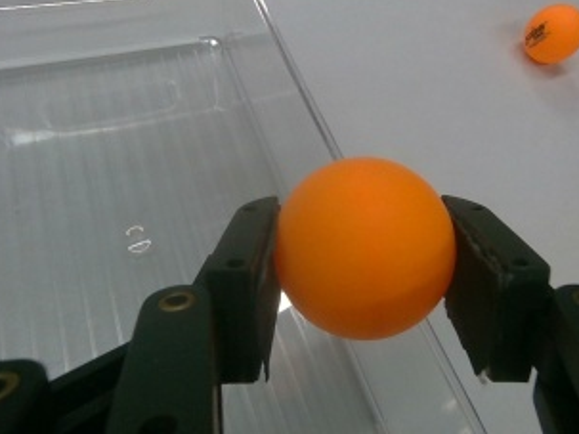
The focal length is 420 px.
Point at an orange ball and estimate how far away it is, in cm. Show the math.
Location: (557, 27)
Endpoints: (535, 14), (573, 52)
Size in the image = √((573 − 535)² + (52 − 14)²) = 54 px
Real size ≈ 3.8 cm
Distance = focal length × real size ÷ size in the image = 420 × 3.8 ÷ 54 = 29.6 cm
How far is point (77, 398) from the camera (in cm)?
6.2
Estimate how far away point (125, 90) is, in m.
0.23
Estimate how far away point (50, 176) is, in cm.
20.4
